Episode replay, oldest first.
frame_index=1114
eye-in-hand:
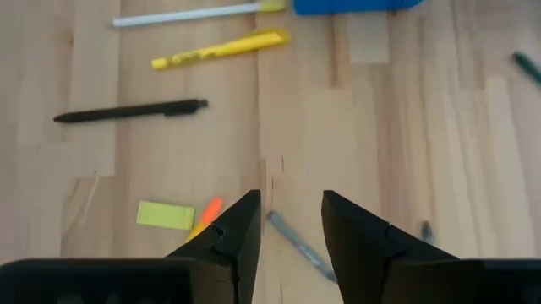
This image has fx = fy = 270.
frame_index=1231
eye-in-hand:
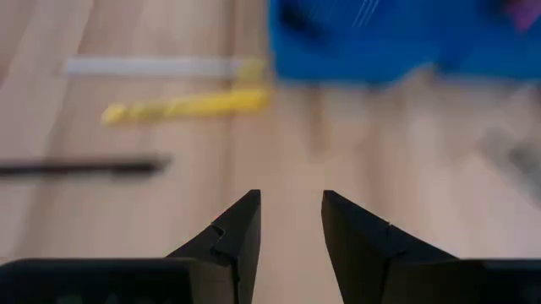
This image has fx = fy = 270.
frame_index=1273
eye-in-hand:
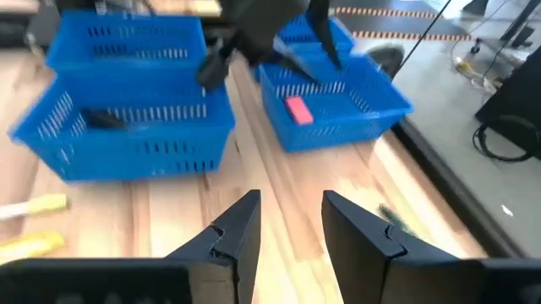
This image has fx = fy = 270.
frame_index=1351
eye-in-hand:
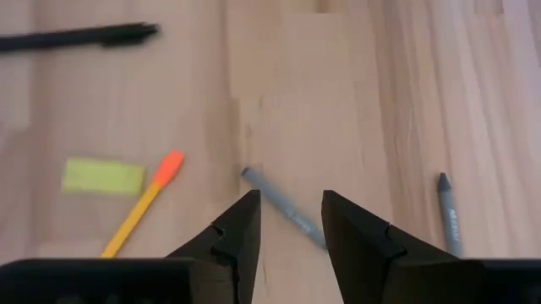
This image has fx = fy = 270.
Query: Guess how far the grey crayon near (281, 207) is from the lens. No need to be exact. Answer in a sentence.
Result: It's roughly 0.19 m from the lens.
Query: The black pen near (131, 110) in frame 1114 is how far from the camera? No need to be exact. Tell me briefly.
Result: About 0.26 m from the camera.
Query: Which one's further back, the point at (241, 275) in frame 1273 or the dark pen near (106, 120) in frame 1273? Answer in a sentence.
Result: The dark pen near (106, 120) in frame 1273 is farther.
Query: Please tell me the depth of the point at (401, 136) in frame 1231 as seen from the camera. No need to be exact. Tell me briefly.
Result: 0.27 m or so.
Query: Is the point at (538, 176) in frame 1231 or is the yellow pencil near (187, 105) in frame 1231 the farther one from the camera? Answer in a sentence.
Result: The point at (538, 176) in frame 1231 sits farther back.
